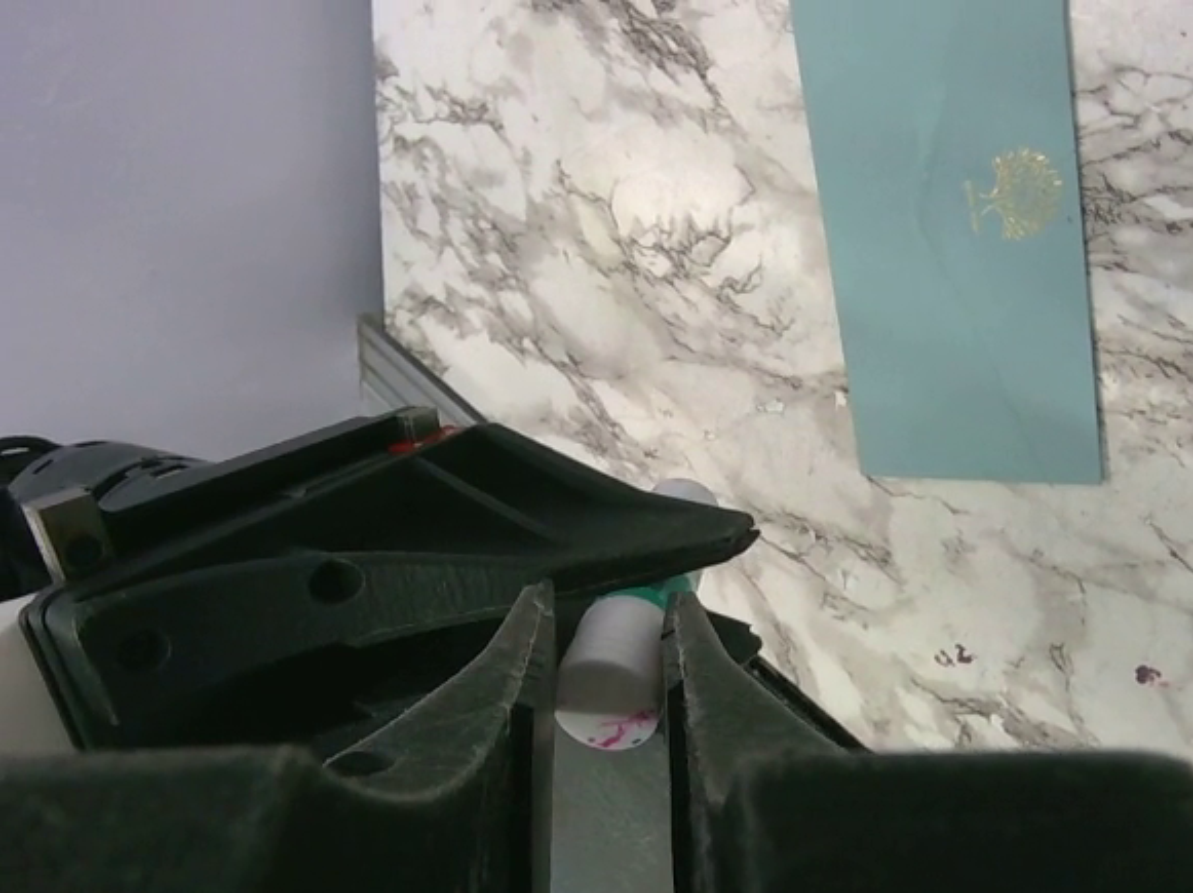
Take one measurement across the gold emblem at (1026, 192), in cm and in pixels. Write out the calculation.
Actual span ≈ 3.3 cm
Edge pixels: (970, 202), (1063, 186)
Span in pixels = √((1063 − 970)² + (202 − 186)²) = 94 px
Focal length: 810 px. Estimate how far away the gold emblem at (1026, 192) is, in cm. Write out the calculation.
Distance from the camera = focal length × actual span / span in pixels = 810 × 3.3 / 94 = 28.4 cm
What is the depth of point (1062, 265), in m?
0.290
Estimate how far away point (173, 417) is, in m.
0.723
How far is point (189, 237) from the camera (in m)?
0.649
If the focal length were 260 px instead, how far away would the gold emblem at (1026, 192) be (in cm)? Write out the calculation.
Distance from the camera = focal length × actual span / span in pixels = 260 × 3.3 / 94 = 9.1 cm
